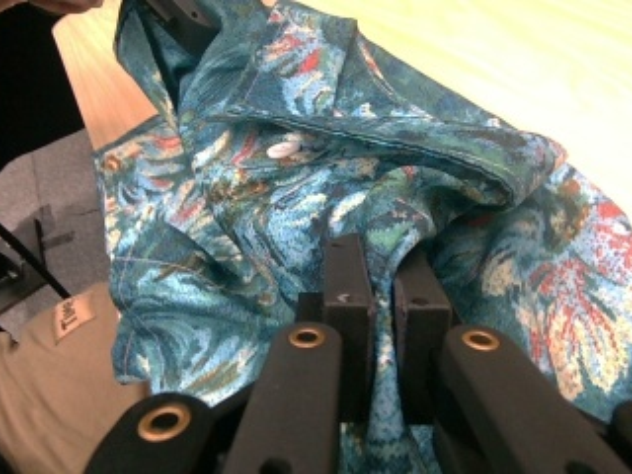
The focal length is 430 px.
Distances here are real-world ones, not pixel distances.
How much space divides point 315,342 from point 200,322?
4.06 inches

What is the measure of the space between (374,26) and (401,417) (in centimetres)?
27.9

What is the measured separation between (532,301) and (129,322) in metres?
0.15

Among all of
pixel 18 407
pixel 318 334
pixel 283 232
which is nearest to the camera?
pixel 318 334

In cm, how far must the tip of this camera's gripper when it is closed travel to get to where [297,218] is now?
2.1

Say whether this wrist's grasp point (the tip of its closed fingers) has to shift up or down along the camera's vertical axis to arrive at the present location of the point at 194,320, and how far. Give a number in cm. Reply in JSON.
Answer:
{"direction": "down", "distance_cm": 2.5}

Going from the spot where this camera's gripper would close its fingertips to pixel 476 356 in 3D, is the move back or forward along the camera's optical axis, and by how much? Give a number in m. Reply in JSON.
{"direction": "back", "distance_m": 0.048}

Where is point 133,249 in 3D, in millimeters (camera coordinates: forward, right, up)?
(186, -78, -6)

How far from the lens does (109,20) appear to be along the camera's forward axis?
1.447 feet

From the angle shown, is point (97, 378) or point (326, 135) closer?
point (326, 135)

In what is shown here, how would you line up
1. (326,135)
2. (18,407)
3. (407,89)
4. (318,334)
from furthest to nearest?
(18,407) > (407,89) > (326,135) > (318,334)

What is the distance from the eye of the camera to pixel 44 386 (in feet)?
1.09

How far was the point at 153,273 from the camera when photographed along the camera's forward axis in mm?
172

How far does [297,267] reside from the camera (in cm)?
11.0

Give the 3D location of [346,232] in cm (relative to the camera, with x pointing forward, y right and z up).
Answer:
(10.6, 0.8, 0.1)

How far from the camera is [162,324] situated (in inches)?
6.50

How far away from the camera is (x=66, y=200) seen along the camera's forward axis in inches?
58.78

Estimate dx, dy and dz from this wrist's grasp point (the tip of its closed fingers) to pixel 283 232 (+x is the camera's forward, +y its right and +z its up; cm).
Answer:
(0.5, -2.0, 0.8)

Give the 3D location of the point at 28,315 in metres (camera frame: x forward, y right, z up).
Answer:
(1.222, -0.811, -0.220)

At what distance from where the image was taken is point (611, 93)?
20.0 centimetres

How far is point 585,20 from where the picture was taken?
233 mm

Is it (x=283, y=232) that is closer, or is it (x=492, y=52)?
(x=283, y=232)

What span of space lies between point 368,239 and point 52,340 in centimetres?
35.6

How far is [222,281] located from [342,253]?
86 mm

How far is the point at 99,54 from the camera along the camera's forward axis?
403mm

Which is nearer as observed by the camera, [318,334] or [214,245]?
[318,334]
